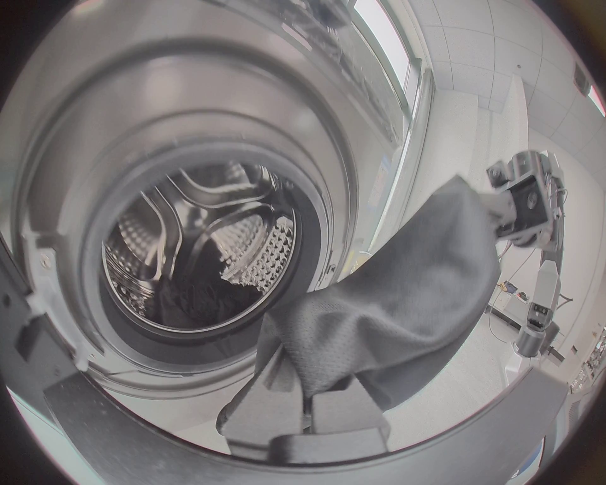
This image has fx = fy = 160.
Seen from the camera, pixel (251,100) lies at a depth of 4.0 inches.
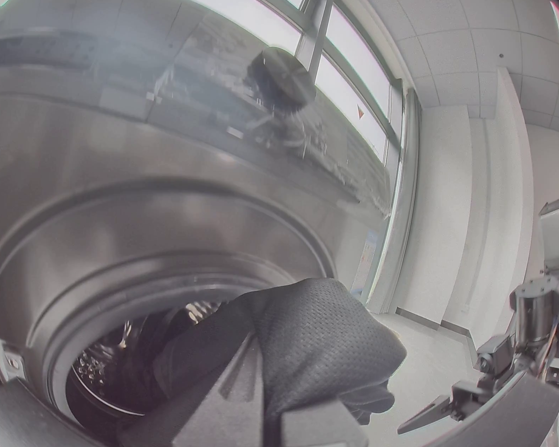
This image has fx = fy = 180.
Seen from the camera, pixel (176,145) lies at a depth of 3.9 inches.
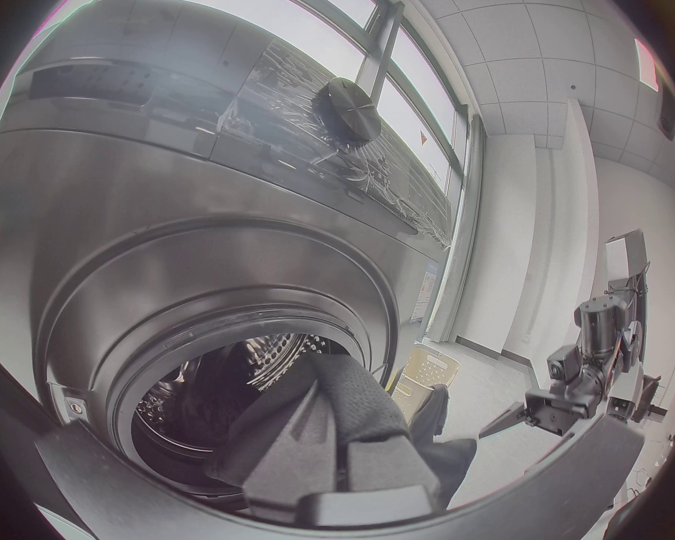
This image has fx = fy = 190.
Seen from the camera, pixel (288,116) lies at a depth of 4.0 inches.
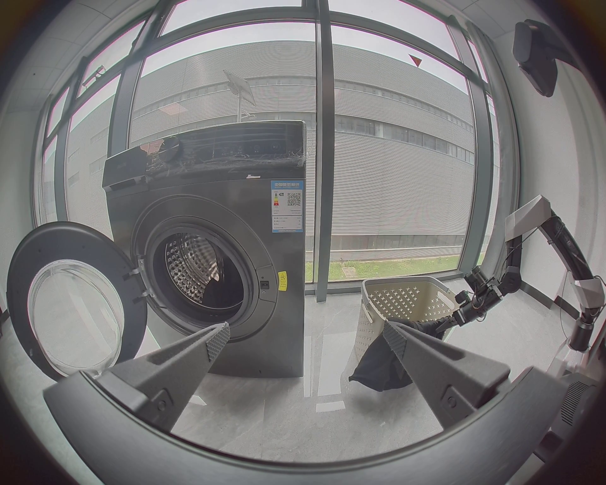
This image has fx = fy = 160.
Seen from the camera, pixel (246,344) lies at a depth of 17.9 inches.
